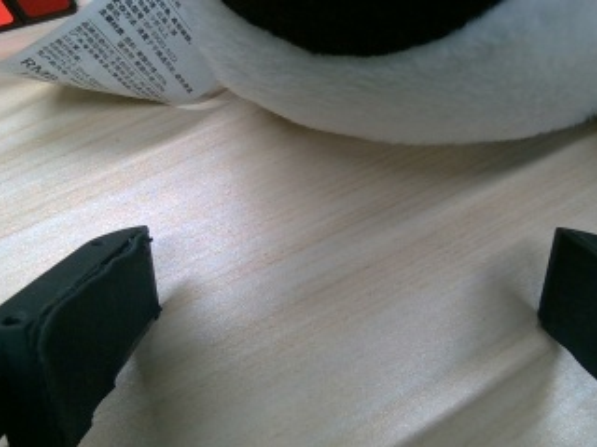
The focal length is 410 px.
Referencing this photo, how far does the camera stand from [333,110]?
0.080m

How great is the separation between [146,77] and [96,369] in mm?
82

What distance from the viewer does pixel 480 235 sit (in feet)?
0.370

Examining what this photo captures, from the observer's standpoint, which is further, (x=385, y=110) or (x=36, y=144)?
(x=36, y=144)

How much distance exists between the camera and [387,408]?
9.5 centimetres

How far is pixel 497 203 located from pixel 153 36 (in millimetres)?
106

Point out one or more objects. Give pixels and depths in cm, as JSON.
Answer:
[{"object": "white sewn-in label", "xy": [118, 47], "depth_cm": 10.7}]

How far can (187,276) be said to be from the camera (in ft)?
0.357

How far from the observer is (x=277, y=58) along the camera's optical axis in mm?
72

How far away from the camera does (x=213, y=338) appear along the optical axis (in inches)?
4.02

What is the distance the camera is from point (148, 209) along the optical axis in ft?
0.385

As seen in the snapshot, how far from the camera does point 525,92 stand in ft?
0.214

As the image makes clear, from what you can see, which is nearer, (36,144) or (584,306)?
(584,306)

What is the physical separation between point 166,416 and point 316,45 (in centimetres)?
8.6

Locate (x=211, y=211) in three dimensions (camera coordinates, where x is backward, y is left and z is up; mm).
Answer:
(-117, 25, 3)

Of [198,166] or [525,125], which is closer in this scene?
[525,125]

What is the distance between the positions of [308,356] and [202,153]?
0.068 m

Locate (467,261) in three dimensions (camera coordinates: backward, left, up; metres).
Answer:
(-0.110, -0.046, -0.011)
